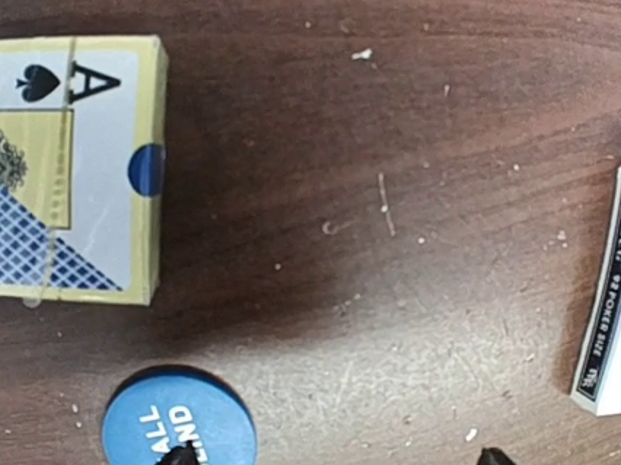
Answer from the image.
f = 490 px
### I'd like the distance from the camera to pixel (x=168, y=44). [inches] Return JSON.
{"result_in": 4.9}

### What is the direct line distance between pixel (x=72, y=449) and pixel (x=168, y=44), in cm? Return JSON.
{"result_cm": 12.9}

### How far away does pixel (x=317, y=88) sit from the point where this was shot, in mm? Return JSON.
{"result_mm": 133}

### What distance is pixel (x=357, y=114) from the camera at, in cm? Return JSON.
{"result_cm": 13.6}

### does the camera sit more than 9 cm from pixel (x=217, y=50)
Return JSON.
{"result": true}

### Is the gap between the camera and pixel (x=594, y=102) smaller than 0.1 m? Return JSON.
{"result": false}

